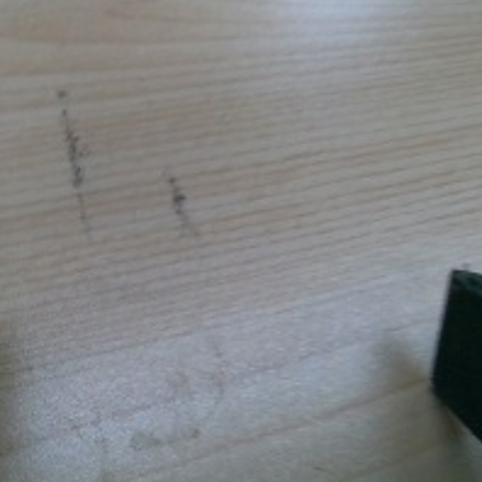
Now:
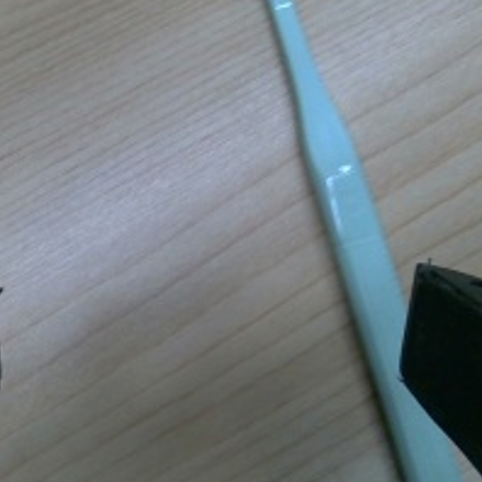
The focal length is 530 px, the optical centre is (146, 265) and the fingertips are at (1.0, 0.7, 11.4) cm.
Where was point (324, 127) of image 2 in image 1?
out of view
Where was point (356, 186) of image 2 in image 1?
out of view
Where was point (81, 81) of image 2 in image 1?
[399, 108]
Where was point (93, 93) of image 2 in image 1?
[413, 122]
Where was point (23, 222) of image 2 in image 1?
[315, 228]
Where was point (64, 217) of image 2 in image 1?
[373, 235]
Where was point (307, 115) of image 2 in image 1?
out of view
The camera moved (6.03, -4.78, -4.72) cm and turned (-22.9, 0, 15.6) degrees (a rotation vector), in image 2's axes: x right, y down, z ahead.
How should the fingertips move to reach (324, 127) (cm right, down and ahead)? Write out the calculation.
Same point in image 1: out of view, so can't triangulate
Depth by eye ≈ 13.9 cm
Right of the camera = (x - centre x) × depth / focal length = (324 - 146) × 13.9 / 530 = 4.7 cm
Down from the camera = (y - centre y) × depth / focal length = (127 - 265) × 13.9 / 530 = -3.6 cm
From the fingertips = (right, down, depth) - fingertips = (4.7, -3.6, 13.9) - (1.0, 0.7, 11.4) = (3.7, -4.3, 2.5) cm
If I closed now, would that point be between the fingertips? no
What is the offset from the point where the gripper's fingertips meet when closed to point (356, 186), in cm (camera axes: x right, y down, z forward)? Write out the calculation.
Same point in image 1: out of view, so can't triangulate
Depth by eye ≈ 13.7 cm
Right of the camera = (x - centre x) × depth / focal length = (356 - 146) × 13.7 / 530 = 5.4 cm
Down from the camera = (y - centre y) × depth / focal length = (186 - 265) × 13.7 / 530 = -2.0 cm
From the fingertips = (right, down, depth) - fingertips = (5.4, -2.0, 13.7) - (1.0, 0.7, 11.4) = (4.4, -2.7, 2.3) cm
If I closed now, would that point be between the fingertips? no
